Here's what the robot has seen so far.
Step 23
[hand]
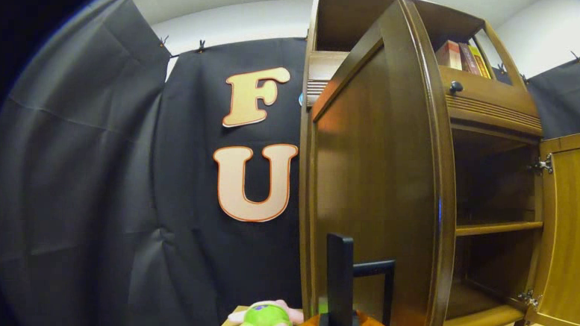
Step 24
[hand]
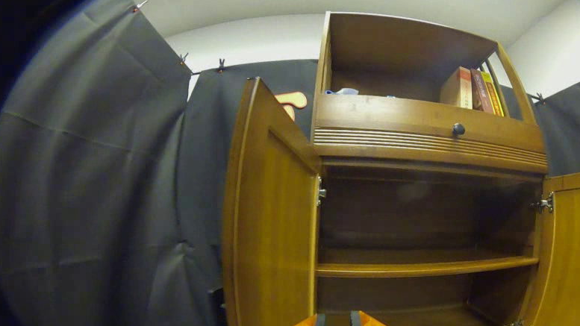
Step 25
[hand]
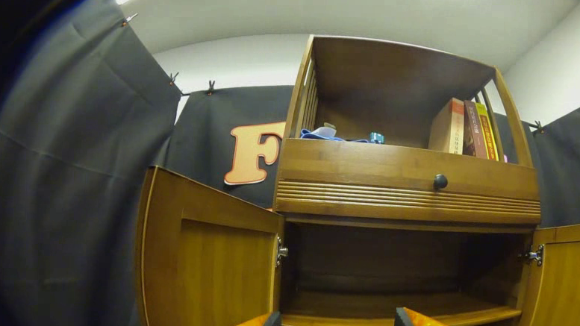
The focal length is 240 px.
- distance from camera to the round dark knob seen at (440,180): 14 inches.
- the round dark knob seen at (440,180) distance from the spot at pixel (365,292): 19 inches.
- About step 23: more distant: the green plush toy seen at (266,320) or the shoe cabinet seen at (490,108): The green plush toy.
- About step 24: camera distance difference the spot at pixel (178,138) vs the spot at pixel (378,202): 12 inches.
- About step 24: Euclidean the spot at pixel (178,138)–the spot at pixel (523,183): 51 inches.
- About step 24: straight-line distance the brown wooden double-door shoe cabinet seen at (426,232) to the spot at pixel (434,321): 14 inches.
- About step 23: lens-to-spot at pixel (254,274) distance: 32 inches.
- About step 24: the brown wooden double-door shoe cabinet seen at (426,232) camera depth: 26 inches.
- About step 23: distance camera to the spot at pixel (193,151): 38 inches.
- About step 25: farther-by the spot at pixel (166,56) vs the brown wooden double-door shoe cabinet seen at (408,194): 72 inches.
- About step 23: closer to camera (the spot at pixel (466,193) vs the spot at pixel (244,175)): The spot at pixel (466,193).
